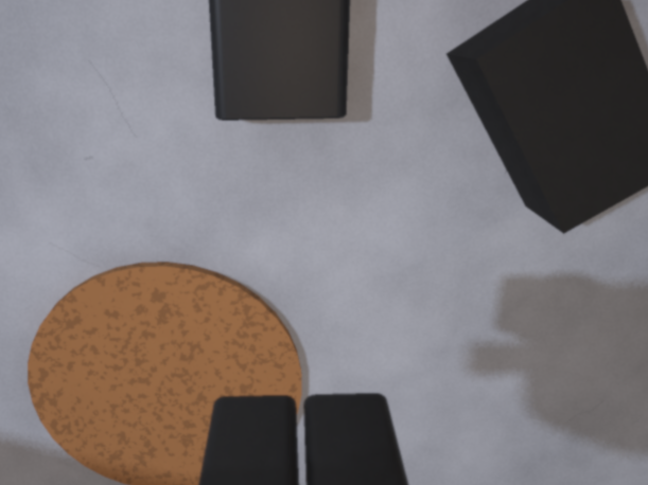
How far off is the coaster at (154, 367) from the charger at (279, 50)? In inches, please.
4.8 inches.
Where along the depth axis is the block at (568, 103), counting from the camera? In inches, please.
6.1 inches.
distance camera the charger at (279, 50)
In inches, please.
5.9 inches.
Tell me the distance from the camera to the coaster at (154, 367). In inches, please.
7.8 inches.
